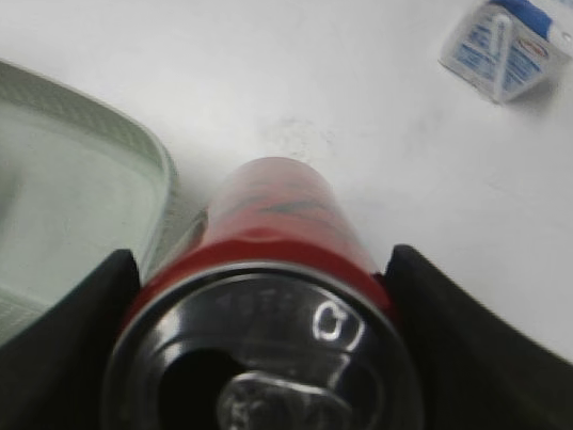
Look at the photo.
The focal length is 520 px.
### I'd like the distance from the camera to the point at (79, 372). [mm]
The point at (79, 372) sits about 83 mm away.

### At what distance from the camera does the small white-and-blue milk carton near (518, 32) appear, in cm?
About 32.5 cm.

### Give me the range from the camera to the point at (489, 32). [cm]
Depth: 34.2 cm.

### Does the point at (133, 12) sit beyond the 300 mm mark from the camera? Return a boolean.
true

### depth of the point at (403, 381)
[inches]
Roughly 3.6 in.

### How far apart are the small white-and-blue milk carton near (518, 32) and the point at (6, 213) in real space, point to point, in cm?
I get 37.0 cm.

